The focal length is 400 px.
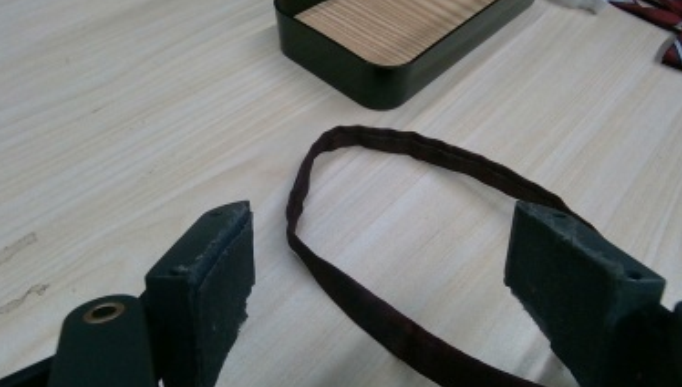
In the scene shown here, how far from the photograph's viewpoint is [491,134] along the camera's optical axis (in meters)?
0.222

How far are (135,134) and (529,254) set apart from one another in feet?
0.650

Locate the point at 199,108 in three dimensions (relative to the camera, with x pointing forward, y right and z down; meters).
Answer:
(0.223, -0.079, -0.047)

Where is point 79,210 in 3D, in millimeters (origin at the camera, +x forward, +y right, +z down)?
(181, -119, 8)

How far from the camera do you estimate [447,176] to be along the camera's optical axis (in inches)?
7.99

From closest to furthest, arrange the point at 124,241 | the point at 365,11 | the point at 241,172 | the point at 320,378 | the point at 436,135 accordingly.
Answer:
the point at 320,378
the point at 124,241
the point at 241,172
the point at 436,135
the point at 365,11

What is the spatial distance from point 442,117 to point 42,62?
239mm

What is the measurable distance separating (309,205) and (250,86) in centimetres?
9.0

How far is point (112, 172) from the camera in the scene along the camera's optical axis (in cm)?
19.4

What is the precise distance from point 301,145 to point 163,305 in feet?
0.492

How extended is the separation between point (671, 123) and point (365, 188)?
0.195 metres

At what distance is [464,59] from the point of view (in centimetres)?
25.9

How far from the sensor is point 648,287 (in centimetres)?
6.4

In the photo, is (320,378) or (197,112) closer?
(320,378)

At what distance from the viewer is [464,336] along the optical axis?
0.156 meters

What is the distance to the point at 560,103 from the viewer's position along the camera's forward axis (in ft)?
0.788

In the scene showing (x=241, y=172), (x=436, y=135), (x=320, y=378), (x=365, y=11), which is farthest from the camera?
(x=365, y=11)

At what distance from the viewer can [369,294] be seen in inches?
6.33

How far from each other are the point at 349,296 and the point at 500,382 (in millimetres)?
63

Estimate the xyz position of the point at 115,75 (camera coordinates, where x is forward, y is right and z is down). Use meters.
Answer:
(0.235, -0.133, -0.069)

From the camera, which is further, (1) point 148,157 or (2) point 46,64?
(2) point 46,64

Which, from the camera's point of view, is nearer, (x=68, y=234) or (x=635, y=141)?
(x=68, y=234)

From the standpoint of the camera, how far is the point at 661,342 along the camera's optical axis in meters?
0.063
